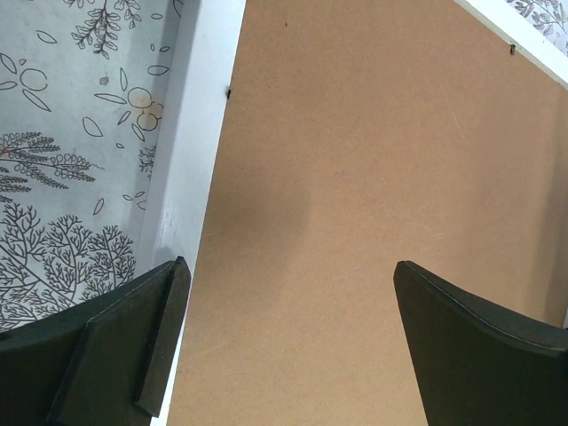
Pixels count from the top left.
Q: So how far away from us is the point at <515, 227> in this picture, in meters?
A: Approximately 0.305 meters.
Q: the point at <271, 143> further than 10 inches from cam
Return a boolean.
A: false
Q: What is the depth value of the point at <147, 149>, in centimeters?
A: It's 16.6 centimeters away.
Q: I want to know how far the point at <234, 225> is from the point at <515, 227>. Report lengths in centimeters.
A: I'd say 24.8 centimeters.
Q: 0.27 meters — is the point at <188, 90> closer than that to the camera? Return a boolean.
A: true
